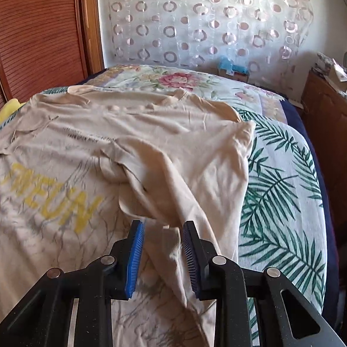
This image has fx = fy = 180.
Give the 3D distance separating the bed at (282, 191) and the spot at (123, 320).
19.7 centimetres
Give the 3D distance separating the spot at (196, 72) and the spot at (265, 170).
127.5 centimetres
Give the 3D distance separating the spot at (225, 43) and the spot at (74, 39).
140.1 centimetres
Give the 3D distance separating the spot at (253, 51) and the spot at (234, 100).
106.4 centimetres
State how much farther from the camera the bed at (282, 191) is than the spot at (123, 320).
8.5 centimetres
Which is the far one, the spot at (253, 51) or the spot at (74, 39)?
the spot at (253, 51)
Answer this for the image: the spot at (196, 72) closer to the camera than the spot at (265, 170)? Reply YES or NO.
NO
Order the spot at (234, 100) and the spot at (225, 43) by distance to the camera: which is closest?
the spot at (234, 100)
